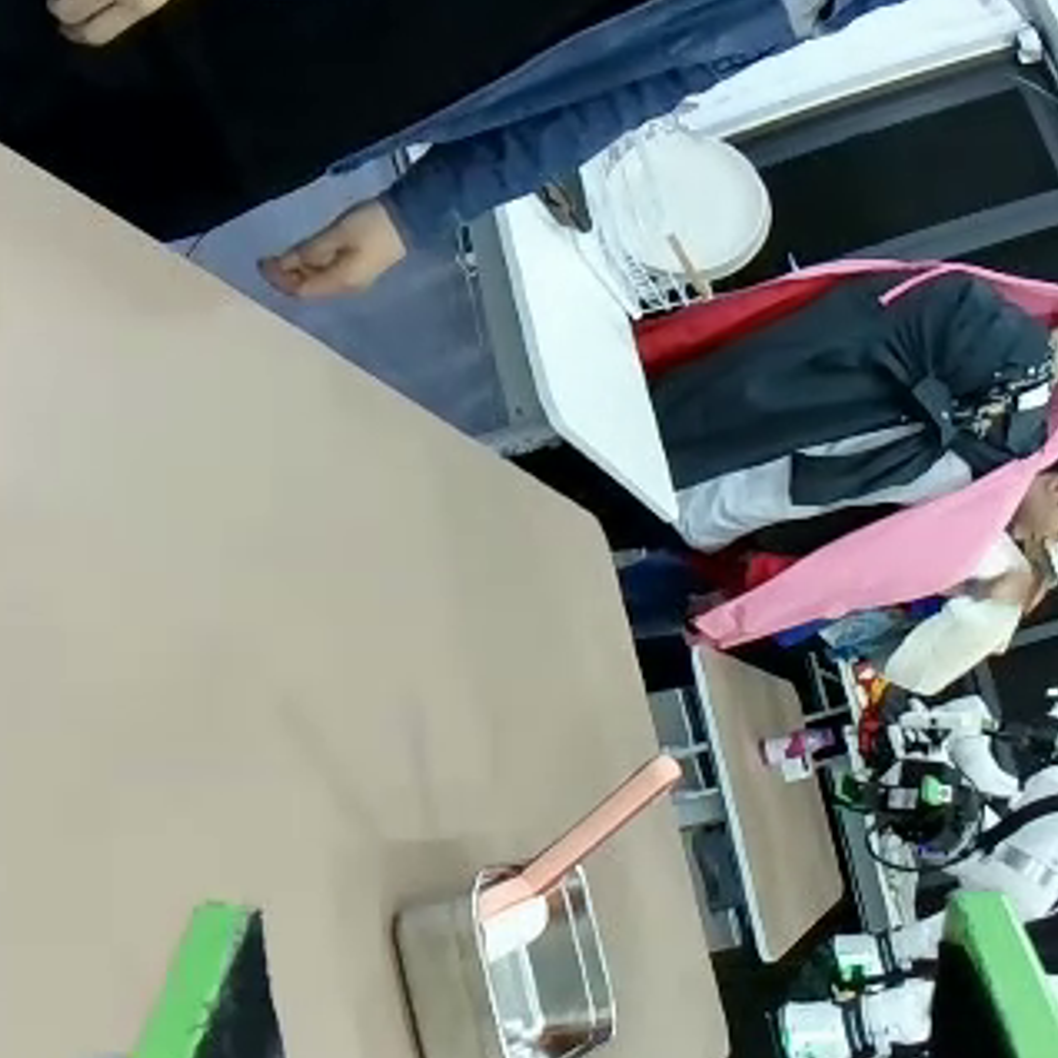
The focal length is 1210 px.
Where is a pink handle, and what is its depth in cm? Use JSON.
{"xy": [663, 770], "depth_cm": 65.9}
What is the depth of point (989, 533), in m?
2.10
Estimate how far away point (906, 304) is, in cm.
203.1
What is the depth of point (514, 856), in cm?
81.7
